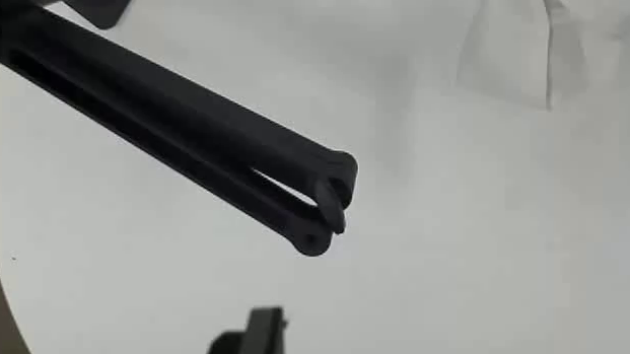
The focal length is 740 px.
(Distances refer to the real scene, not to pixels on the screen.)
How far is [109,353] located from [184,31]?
379 mm

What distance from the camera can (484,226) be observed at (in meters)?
0.716

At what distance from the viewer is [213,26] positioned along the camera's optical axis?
69.8 centimetres

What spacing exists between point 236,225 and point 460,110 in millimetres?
252

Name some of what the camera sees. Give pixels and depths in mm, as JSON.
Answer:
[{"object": "stand", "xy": [181, 105], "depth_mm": 459}]

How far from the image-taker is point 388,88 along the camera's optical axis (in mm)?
691

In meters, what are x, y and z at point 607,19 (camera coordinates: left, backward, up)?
(-0.240, -0.619, 0.128)

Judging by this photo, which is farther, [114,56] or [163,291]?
[163,291]

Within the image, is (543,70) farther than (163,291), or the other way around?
(163,291)

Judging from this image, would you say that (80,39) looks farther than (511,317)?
No

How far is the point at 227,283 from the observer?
78.8cm

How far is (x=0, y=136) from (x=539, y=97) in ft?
1.726

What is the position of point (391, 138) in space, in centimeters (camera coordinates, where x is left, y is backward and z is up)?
(-7.2, -70.5, 3.5)

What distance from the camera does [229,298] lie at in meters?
0.793

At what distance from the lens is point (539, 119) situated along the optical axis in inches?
26.51

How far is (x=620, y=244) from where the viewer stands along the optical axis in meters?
0.694

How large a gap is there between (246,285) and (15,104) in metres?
0.289

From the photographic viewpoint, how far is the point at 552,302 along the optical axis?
0.728m
